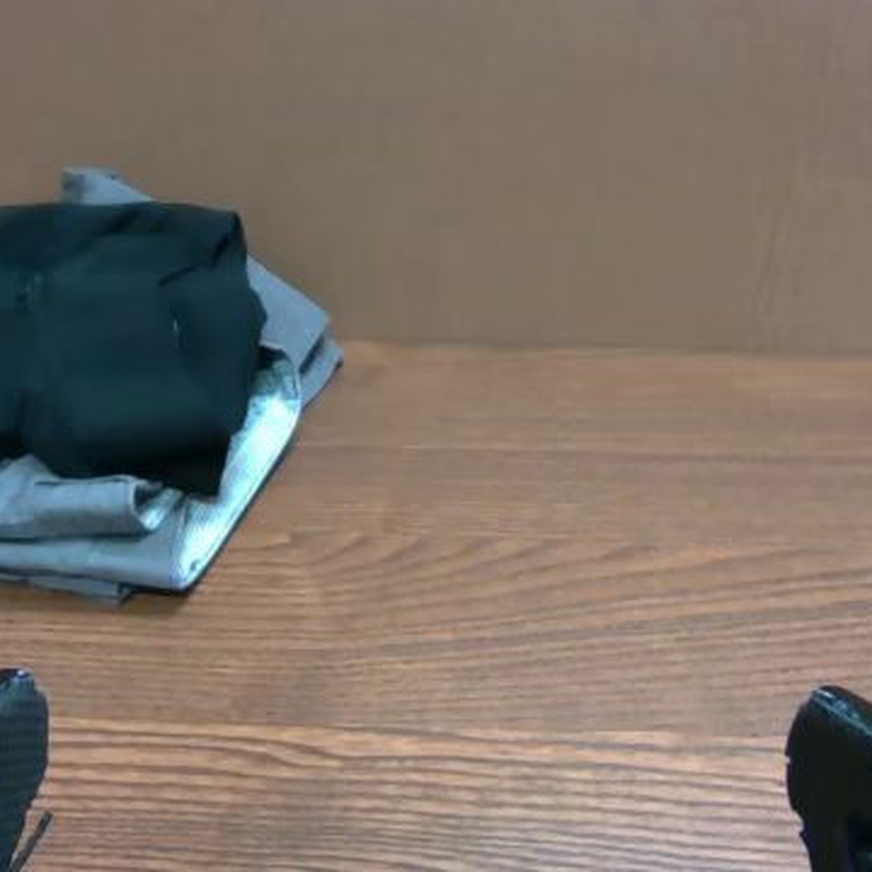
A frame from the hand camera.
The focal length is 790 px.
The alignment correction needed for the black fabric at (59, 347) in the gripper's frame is 17.5 cm left and 5.4 cm down.
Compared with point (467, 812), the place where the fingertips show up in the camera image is higher.
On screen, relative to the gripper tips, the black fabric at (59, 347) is higher.
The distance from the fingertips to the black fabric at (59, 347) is 33.9 cm.
